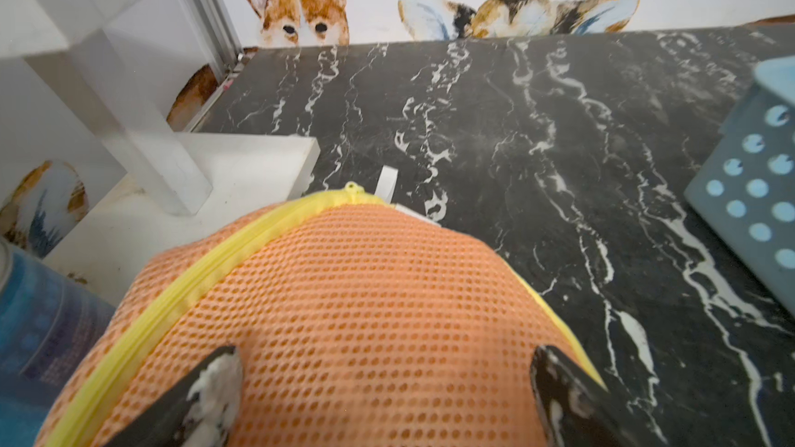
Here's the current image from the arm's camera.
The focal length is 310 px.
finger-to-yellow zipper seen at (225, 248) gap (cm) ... 7
